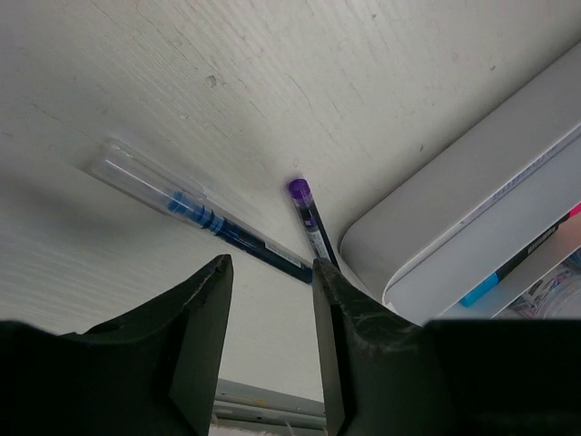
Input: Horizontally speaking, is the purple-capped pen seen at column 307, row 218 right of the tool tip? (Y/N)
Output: Y.
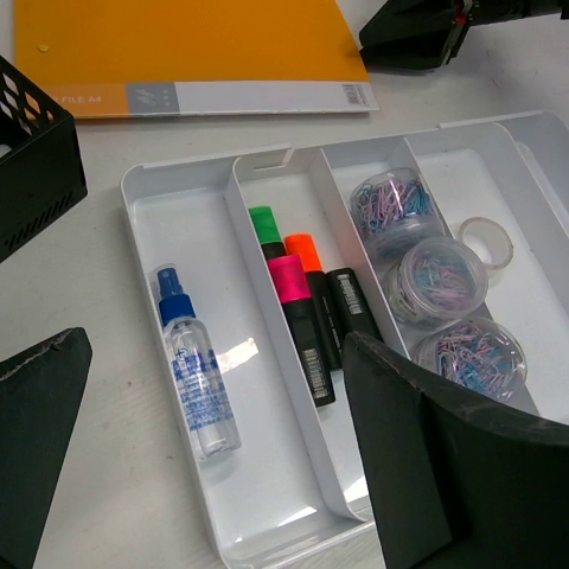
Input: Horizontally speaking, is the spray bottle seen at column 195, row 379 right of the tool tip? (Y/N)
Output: N.
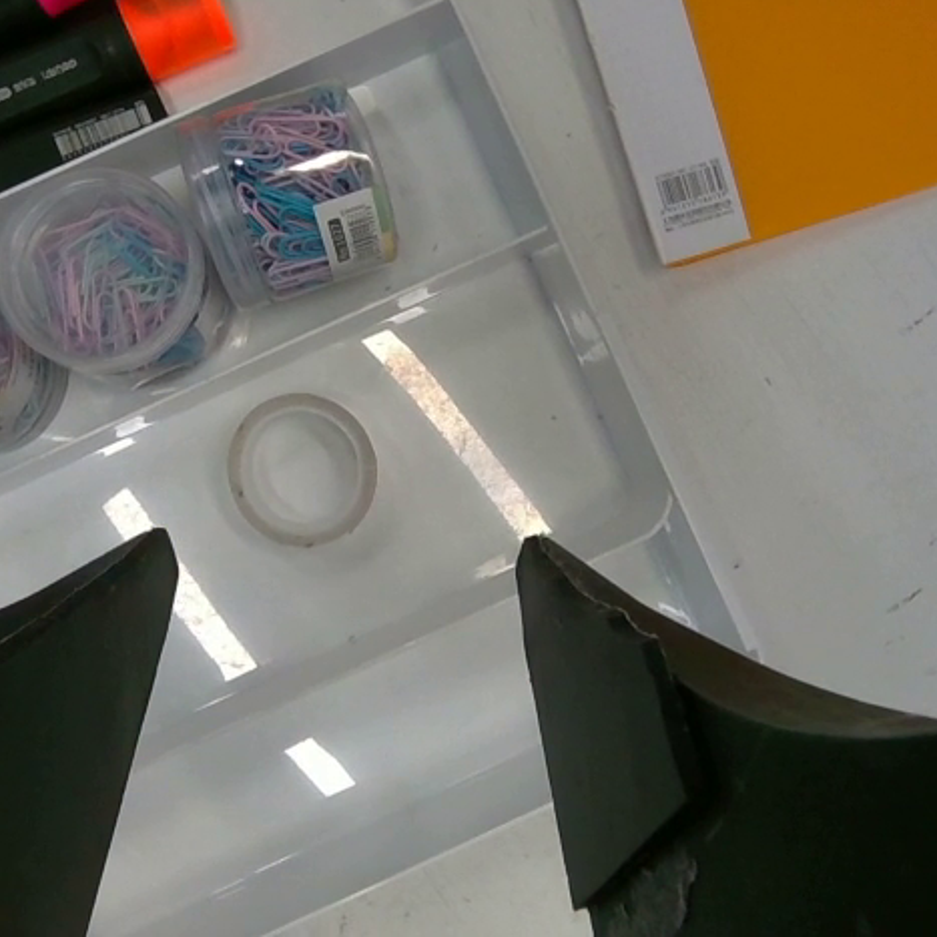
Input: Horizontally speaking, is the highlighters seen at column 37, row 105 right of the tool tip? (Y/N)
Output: N.
